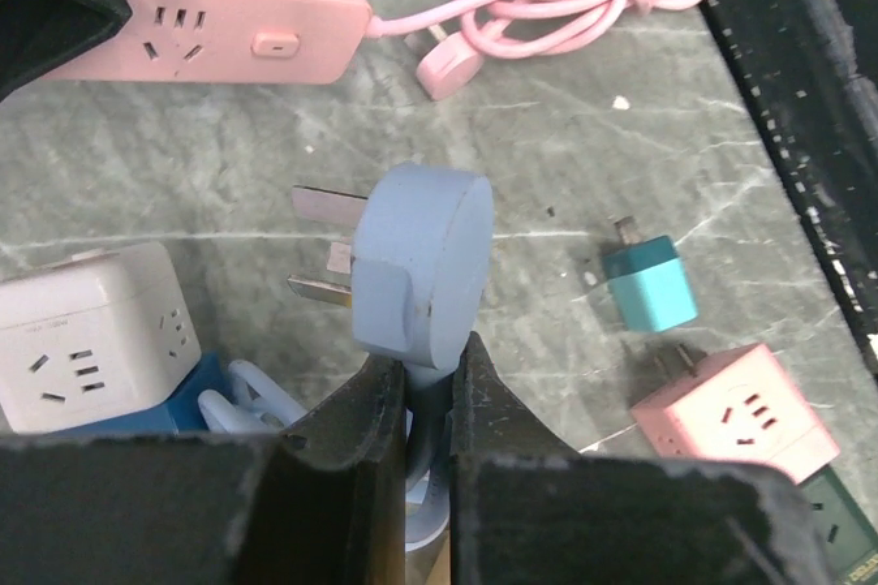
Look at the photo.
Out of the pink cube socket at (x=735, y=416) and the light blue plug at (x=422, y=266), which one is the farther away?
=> the pink cube socket
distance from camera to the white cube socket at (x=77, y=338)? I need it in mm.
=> 198mm
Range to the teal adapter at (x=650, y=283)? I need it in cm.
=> 27.8cm
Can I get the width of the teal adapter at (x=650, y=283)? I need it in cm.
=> 4.0cm
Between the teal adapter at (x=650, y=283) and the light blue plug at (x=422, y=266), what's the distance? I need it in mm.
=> 210mm
